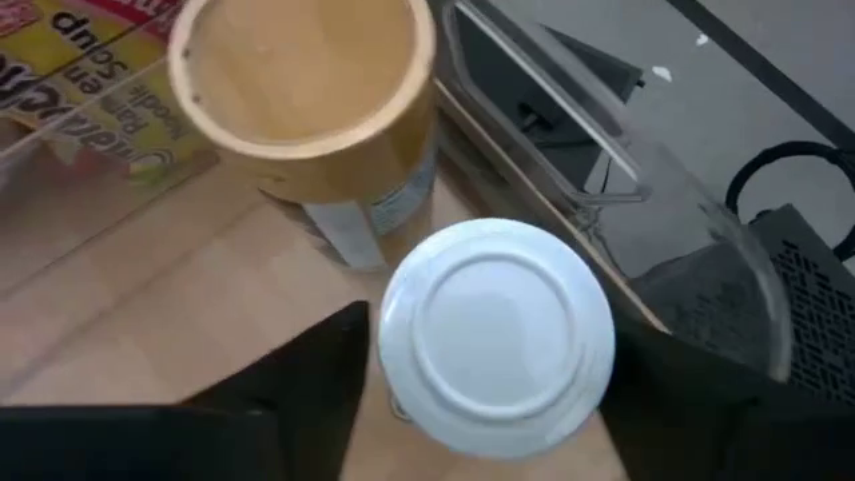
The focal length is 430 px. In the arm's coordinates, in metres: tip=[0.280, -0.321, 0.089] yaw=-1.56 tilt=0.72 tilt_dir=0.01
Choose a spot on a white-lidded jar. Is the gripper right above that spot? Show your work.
White-lidded jar: at (497, 333)
Spot straight below the gripper: (471, 316)
Gap right in the picture ≈ 0.003 m
Gap up in the picture ≈ -0.008 m
Picture right, in the arm's axes = (cos(yaw), sin(yaw)) = (cos(-1.56), sin(-1.56)) = (0.011, -1.000)
Picture up, in the arm's axes = (-sin(yaw), cos(yaw)) = (1.000, 0.011)
Move = gap right × picture right + gap up × picture up = 0.003 × (0.011, -1.000) + (-0.008) × (1.000, 0.011) = (-0.008, -0.003) m
New position = tip + move = (0.280, -0.321) + (-0.008, -0.003) = (0.272, -0.324) m
Length of the move = √((-0.008)² + (-0.003)²) = 0.009 m
Lined up (within 0.02 m)? 0.009 < 0.02, so yes
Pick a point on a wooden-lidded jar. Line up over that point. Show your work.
Wooden-lidded jar: at (306, 87)
Spot straight below the gripper: (471, 316)
Gap right in the picture ≈ -0.039 m
Gap up in the picture ≈ 0.047 m
Picture right, in the arm's axes = (cos(yaw), sin(yaw)) = (cos(-1.56), sin(-1.56)) = (0.011, -1.000)
Picture up, in the arm's axes = (-sin(yaw), cos(yaw)) = (1.000, 0.011)
Move = gap right × picture right + gap up × picture up = -0.039 × (0.011, -1.000) + 0.047 × (1.000, 0.011) = (0.047, 0.040) m
New position = tip + move = (0.280, -0.321) + (0.047, 0.040) = (0.327, -0.281) m
Length of the move = √(0.047² + 0.040²) = 0.062 m
Lined up to begin with (within 0.02 m)? 0.062 ≥ 0.02, so no
